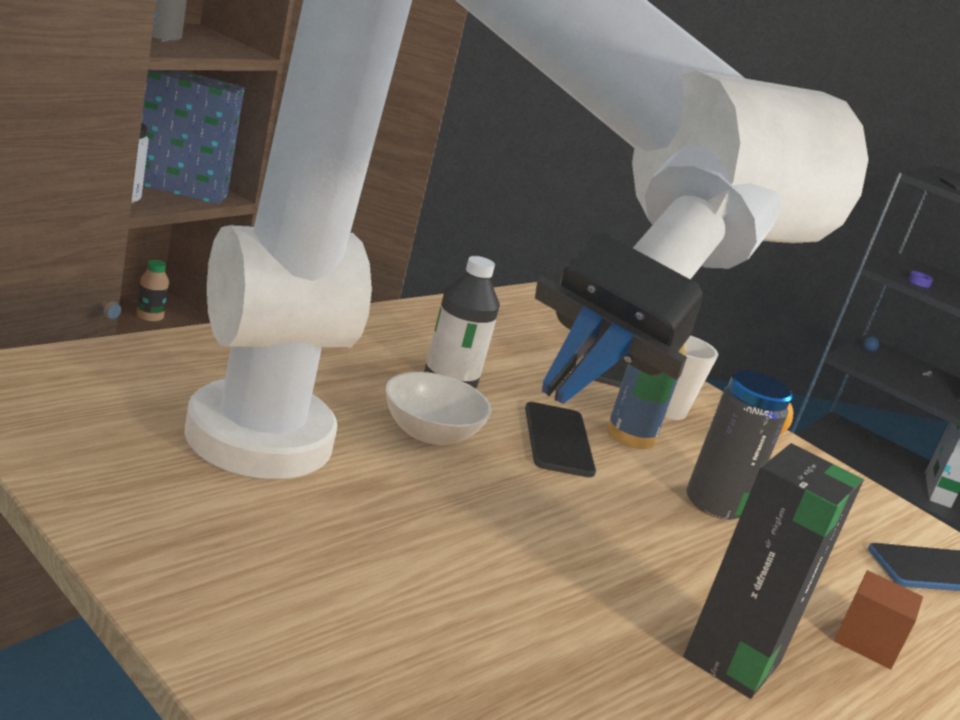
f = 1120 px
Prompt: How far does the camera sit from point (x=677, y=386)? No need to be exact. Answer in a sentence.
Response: The z-distance from the camera to point (x=677, y=386) is 53 inches.

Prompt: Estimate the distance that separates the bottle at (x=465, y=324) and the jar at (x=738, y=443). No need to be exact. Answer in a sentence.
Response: The direct distance between the bottle at (x=465, y=324) and the jar at (x=738, y=443) works out to 13 inches.

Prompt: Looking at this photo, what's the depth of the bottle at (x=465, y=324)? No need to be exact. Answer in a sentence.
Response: From the lens, the bottle at (x=465, y=324) is about 50 inches away.

